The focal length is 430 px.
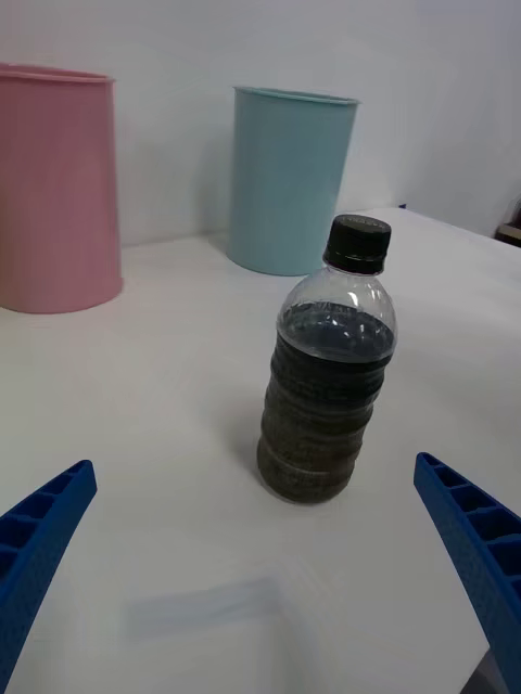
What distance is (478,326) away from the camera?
1.758 ft

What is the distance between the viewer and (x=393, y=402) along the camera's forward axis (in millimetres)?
390

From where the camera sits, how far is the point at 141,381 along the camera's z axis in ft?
1.239

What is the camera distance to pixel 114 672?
19.8 cm

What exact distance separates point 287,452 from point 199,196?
0.516 metres

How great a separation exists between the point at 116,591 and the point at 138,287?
371mm

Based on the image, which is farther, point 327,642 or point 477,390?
point 477,390

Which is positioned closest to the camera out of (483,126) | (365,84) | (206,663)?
(206,663)

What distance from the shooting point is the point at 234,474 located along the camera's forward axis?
0.991 feet

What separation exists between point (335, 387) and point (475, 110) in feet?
3.529

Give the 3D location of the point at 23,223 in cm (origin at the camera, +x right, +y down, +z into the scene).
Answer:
(-22.3, -11.9, 40.1)

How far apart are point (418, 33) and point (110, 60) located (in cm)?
58.8

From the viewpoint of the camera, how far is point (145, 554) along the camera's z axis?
0.808 feet

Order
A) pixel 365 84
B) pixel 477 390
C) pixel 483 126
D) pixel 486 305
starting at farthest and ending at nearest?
pixel 483 126
pixel 365 84
pixel 486 305
pixel 477 390

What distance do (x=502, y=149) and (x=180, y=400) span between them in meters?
1.236

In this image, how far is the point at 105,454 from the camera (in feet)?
0.999

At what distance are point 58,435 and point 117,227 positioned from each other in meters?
0.264

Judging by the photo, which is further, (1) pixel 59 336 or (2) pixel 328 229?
(2) pixel 328 229

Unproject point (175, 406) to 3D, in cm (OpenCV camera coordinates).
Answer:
(-7.0, 4.7, 35.5)

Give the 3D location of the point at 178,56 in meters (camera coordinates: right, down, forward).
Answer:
(-0.105, -0.381, 0.550)

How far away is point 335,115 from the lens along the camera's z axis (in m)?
0.499

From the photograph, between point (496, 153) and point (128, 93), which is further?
point (496, 153)

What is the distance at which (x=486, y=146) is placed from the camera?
1.108 metres
